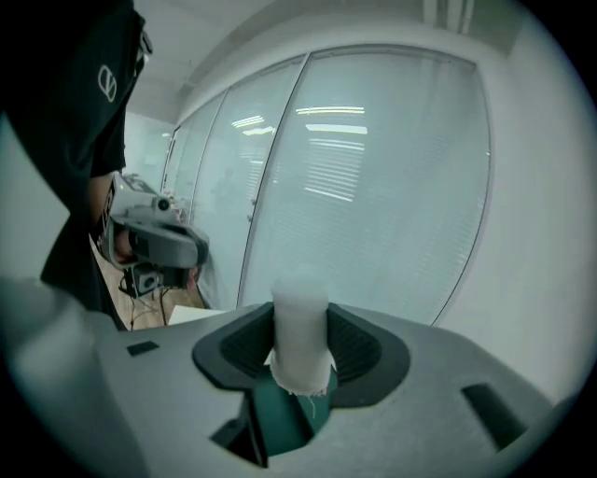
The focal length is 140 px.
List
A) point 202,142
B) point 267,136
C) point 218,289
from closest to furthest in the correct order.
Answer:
point 267,136 → point 218,289 → point 202,142

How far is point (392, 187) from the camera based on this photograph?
500mm

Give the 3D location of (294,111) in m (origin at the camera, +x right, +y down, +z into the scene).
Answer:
(-0.034, -0.793, 0.723)

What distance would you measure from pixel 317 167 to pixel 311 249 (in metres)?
0.419

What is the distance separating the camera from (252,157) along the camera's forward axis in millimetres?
903

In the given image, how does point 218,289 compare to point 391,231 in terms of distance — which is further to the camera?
point 218,289

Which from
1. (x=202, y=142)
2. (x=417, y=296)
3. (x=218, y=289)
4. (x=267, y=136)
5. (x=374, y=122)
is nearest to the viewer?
(x=417, y=296)

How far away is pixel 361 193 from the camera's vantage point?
569 millimetres

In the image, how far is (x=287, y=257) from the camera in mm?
779

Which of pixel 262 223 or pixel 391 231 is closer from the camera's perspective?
pixel 391 231

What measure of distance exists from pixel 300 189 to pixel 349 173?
259mm

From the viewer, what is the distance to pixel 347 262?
608mm

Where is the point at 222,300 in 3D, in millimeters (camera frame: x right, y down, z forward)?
(-738, 613, 1183)

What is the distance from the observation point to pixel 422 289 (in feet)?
1.448

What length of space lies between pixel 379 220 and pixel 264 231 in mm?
642

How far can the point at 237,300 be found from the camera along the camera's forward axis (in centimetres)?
104.2

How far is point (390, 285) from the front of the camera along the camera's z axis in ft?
1.678

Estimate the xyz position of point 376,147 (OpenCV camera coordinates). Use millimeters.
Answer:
(340, -391, 519)

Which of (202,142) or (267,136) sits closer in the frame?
(267,136)

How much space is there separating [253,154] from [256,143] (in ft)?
0.291

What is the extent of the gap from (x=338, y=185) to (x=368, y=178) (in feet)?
0.463

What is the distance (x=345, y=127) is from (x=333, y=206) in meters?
0.414

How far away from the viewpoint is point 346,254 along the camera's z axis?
2.004 feet
